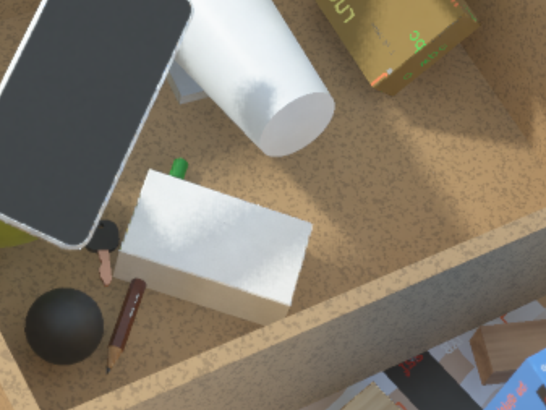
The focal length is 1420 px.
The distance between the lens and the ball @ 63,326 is 71.8 centimetres.
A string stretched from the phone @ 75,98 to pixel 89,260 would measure 10.5 centimetres.
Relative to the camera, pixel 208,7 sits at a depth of 79.7 centimetres.
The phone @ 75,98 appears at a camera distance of 72.0 centimetres.
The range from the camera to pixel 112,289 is 77.7 centimetres.
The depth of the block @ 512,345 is 79.3 centimetres.
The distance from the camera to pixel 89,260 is 78.3 centimetres.
